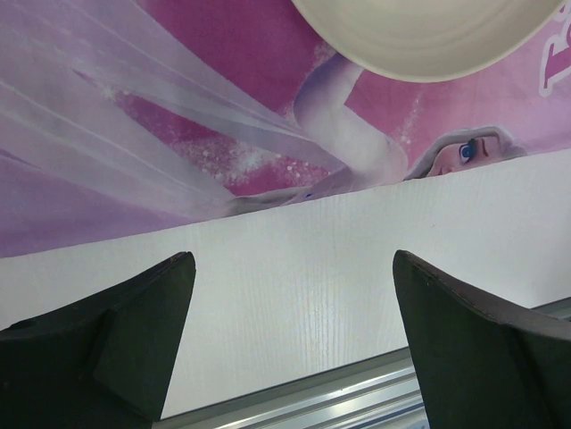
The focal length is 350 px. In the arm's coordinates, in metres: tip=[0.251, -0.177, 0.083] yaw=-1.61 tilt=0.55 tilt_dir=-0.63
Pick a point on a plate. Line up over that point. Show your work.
Plate: pixel (425, 40)
Spot straight below the gripper: (257, 205)
Gap right in the picture ≈ 0.095 m
Gap up in the picture ≈ 0.088 m
Picture right, in the arm's axes = (cos(yaw), sin(yaw)) = (cos(-1.61), sin(-1.61)) = (-0.039, -0.999)
Picture up, in the arm's axes = (-sin(yaw), cos(yaw)) = (0.999, -0.039)
Move = gap right × picture right + gap up × picture up = 0.095 × (-0.039, -0.999) + 0.088 × (0.999, -0.039) = (0.084, -0.098) m
Target = tip + move = (0.251, -0.177) + (0.084, -0.098) = (0.335, -0.275) m
Distance to move = √(0.084² + (-0.098)²) = 0.129 m
Already lined up (within 0.02 m)? 0.129 ≥ 0.02, so no
